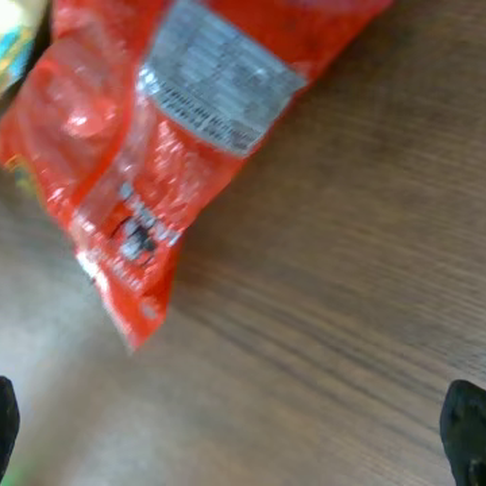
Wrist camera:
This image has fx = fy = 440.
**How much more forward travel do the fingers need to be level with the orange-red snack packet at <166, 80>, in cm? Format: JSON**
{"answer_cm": 6.7}

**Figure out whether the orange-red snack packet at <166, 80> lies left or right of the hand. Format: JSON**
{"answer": "left"}

